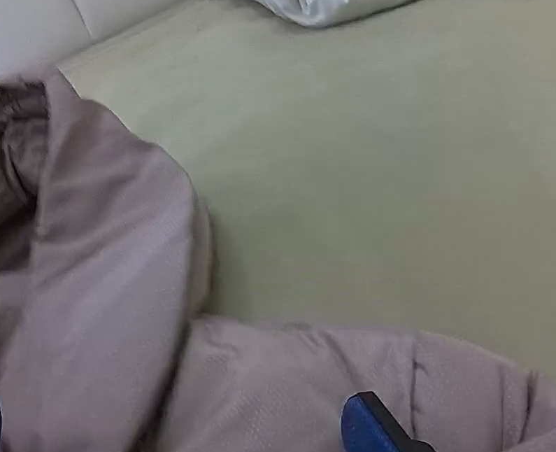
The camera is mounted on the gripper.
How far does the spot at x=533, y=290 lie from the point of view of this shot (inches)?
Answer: 6.9 inches
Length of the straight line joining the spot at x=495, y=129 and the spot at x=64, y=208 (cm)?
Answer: 28.7 centimetres
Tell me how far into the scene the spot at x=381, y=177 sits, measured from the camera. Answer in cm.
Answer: 27.1 centimetres
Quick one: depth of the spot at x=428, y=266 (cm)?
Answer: 20.5 centimetres
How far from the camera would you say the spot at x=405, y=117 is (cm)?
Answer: 32.1 centimetres
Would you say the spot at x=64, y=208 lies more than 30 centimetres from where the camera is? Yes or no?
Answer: no
